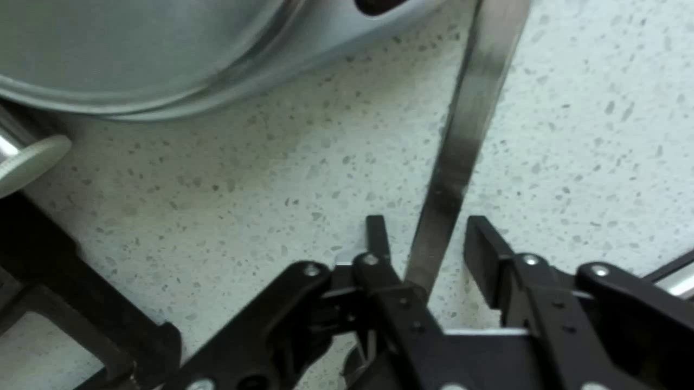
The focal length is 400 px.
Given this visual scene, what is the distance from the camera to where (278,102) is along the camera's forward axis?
15.1 cm

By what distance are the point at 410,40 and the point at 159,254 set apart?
13.7cm

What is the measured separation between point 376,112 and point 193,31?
70mm

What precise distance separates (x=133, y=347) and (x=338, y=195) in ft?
0.340

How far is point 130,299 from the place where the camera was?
18.3 centimetres

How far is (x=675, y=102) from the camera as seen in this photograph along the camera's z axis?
151 millimetres

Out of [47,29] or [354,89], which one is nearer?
[47,29]

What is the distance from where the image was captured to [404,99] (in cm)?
15.0

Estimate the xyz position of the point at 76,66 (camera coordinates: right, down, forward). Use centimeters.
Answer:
(-7.5, -3.5, 10.8)

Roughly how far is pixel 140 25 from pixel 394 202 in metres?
0.106

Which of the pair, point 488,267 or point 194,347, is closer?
point 488,267

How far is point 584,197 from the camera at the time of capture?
0.539 feet

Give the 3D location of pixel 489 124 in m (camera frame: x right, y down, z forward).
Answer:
(0.054, -0.028, 0.154)

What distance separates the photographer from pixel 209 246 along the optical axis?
6.81 inches

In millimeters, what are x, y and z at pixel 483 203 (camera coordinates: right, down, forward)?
(55, 3, 165)

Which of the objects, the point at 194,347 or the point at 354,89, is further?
the point at 194,347

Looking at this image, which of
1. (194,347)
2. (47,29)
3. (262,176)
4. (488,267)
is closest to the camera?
(47,29)

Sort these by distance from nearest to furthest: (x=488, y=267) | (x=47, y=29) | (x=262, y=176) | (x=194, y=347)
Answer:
(x=47, y=29), (x=488, y=267), (x=262, y=176), (x=194, y=347)

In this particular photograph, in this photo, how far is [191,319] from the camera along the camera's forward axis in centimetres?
18.7

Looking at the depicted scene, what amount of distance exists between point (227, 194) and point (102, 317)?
69mm

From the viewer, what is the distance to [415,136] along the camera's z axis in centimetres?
15.5

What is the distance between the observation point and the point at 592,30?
14.2cm

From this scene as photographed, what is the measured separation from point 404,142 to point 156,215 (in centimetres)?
10.8
